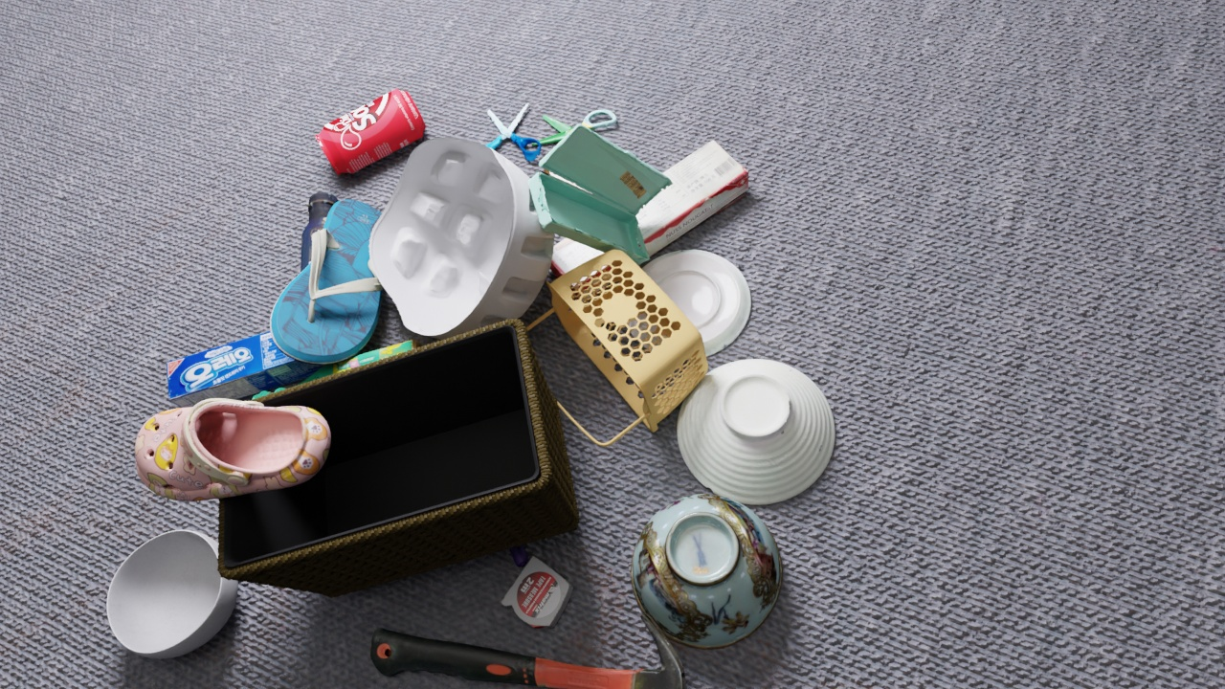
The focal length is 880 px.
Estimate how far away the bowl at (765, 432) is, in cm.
96.5
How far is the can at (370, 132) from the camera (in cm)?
124.6
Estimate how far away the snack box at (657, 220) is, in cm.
112.6
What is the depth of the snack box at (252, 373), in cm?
110.0
